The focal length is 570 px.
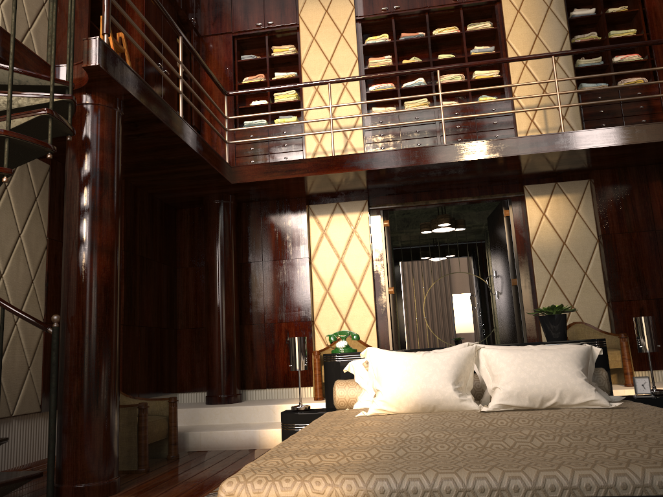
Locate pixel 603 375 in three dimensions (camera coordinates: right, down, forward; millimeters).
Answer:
(1346, 629, 2838)

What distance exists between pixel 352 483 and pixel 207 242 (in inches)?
168

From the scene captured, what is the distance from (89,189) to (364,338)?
304 cm

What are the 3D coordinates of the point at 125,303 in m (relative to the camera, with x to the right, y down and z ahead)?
(-1.68, 0.45, 4.68)

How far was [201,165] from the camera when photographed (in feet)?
15.1

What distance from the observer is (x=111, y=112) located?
333 cm

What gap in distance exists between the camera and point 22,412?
3732mm

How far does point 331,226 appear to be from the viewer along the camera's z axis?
5.68 metres

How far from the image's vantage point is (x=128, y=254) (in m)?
4.79

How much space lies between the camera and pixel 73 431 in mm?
2939

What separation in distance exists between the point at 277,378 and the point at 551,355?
3.40 meters

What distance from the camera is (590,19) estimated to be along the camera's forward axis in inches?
231

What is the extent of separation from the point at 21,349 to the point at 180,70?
224 centimetres

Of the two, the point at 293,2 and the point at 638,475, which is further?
the point at 293,2

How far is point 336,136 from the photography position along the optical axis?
19.2ft

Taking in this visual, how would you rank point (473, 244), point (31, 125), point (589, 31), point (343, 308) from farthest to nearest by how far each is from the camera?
point (473, 244), point (589, 31), point (343, 308), point (31, 125)

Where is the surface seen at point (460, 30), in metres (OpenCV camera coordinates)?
(1.38, -2.32, 6.12)

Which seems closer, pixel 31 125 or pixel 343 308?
pixel 31 125

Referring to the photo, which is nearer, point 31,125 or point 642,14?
point 31,125

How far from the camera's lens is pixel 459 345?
118 inches

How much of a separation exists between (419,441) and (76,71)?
9.19 feet

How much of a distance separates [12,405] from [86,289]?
3.95ft

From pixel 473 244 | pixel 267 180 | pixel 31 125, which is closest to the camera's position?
pixel 31 125
